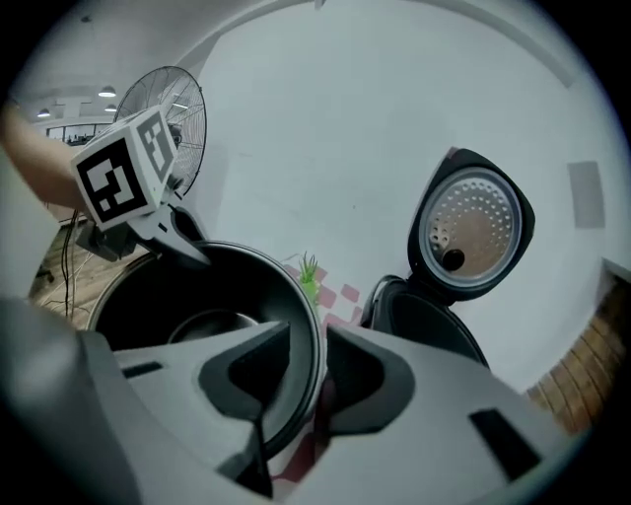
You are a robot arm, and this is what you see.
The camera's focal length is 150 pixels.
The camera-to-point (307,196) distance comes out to 517 millimeters.
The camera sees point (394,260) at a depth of 435 millimeters.
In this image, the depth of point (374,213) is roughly 431 millimeters.
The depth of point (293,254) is 611 millimeters.
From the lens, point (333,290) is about 482 millimeters away.
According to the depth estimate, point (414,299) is 247 millimeters from the camera.
